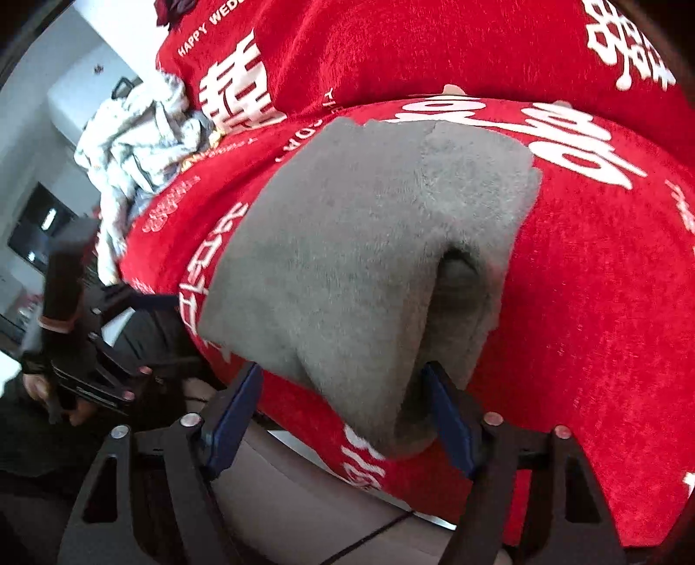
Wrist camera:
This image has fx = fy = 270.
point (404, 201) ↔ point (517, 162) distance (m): 0.091
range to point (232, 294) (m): 0.196
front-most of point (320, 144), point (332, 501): point (332, 501)
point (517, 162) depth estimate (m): 0.136
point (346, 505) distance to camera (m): 0.175
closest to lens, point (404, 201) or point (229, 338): point (404, 201)
